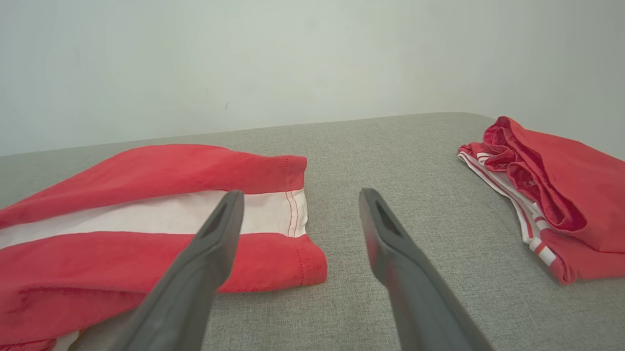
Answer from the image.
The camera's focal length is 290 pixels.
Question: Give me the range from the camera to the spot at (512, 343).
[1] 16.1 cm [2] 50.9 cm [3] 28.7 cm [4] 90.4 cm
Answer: [1]

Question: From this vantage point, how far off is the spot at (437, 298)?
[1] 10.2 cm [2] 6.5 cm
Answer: [2]

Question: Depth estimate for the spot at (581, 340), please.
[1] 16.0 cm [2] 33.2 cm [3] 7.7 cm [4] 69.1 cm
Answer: [1]

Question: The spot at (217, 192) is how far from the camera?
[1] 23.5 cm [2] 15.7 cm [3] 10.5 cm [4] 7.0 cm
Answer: [1]

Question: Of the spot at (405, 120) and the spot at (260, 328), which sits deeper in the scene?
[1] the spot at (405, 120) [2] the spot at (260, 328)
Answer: [1]

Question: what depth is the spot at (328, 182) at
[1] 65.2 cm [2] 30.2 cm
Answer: [2]

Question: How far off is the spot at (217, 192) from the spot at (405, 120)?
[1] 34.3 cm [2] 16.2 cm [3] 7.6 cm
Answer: [1]

